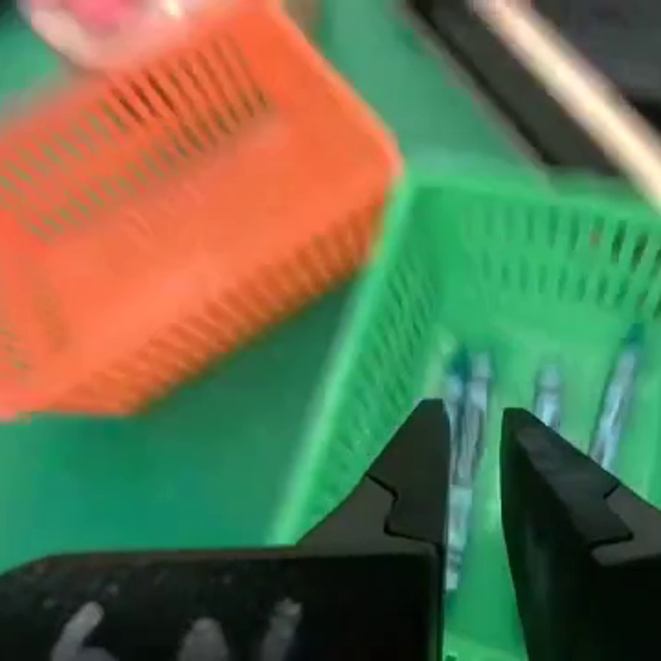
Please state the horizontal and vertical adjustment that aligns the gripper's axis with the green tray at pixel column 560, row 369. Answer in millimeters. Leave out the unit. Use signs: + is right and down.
[43, 35]
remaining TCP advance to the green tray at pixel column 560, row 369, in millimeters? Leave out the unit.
107
